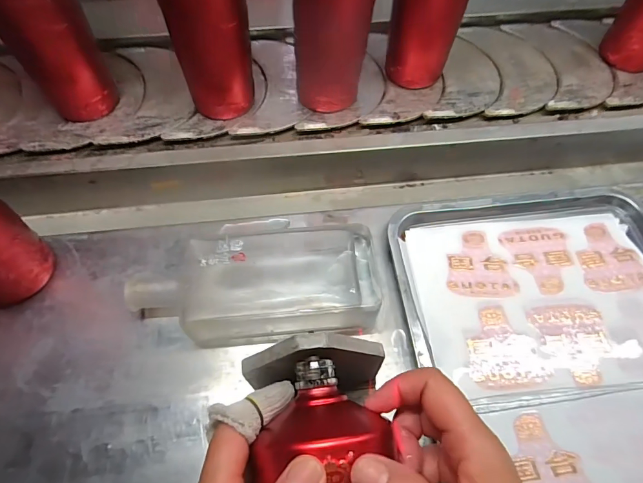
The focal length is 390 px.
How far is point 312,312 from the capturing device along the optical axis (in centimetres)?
33.6

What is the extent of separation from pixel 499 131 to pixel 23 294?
1.744 feet

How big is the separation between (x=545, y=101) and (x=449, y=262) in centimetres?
26.3

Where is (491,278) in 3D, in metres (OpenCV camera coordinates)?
(0.172, 0.038, 0.397)

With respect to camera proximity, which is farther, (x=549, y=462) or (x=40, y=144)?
(x=40, y=144)

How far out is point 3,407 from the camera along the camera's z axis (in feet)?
1.123

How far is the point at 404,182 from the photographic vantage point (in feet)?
1.663

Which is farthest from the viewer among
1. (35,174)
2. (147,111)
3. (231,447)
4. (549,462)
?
(147,111)

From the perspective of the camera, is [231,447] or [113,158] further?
[113,158]

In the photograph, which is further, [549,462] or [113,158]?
[113,158]

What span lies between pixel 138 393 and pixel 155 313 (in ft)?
0.255

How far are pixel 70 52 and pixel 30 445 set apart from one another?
384 millimetres

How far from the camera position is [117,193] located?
0.488m

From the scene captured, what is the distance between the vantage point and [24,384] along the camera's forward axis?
0.351m

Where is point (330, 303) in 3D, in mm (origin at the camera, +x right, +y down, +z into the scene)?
(8, 53, 338)

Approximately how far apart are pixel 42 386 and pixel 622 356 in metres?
0.528

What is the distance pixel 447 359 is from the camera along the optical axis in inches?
13.89

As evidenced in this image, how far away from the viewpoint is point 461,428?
0.204 meters

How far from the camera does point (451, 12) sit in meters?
0.439

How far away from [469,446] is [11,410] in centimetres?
37.4

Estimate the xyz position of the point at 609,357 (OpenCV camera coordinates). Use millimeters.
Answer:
(267, 107, 363)

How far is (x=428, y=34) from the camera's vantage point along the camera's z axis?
1.470 feet

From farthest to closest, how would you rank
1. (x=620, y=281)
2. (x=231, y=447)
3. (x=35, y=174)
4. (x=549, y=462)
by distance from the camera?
(x=35, y=174) → (x=620, y=281) → (x=549, y=462) → (x=231, y=447)
